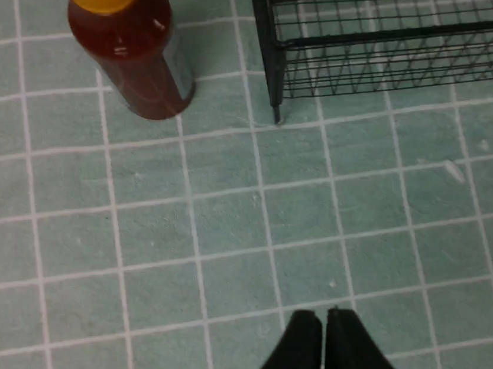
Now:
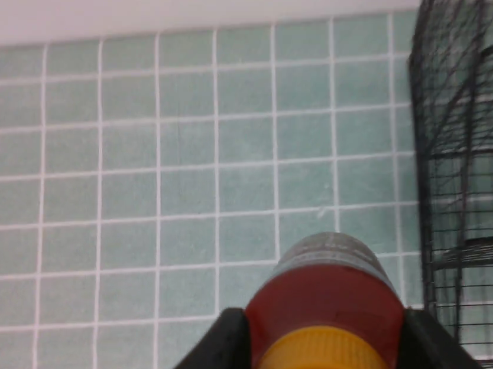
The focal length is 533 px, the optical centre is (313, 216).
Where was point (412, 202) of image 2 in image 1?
out of view
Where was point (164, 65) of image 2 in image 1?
out of view
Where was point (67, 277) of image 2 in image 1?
out of view
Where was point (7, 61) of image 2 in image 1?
out of view
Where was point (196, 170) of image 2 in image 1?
out of view
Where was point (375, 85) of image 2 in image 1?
out of view
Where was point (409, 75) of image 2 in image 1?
out of view
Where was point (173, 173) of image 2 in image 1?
out of view
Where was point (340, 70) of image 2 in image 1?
out of view
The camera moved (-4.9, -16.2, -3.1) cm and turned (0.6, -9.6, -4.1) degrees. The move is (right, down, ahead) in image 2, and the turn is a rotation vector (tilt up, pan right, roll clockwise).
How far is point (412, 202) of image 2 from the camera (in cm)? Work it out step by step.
In image 1: out of view, so can't triangulate
Depth ≈ 41.6 cm
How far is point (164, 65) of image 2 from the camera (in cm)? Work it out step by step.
In image 1: out of view, so can't triangulate
Depth ≈ 44.7 cm
